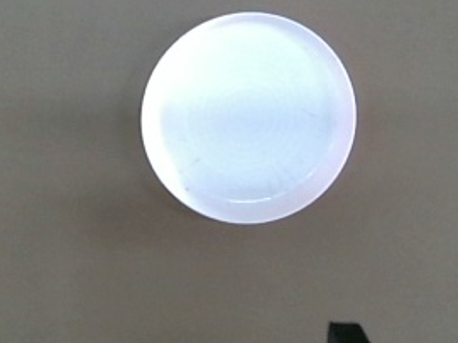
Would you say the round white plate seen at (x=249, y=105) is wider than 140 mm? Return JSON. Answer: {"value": true}
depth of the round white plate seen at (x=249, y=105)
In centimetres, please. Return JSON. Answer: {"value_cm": 57.3}
